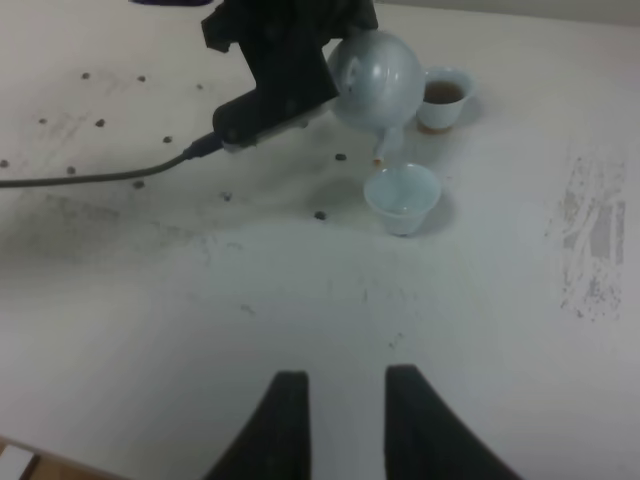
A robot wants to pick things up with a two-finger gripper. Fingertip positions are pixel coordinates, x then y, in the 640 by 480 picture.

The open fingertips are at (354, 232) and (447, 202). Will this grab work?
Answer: Yes

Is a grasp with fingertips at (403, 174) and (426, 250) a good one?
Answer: Yes

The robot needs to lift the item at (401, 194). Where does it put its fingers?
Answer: [[350, 208], [451, 215]]

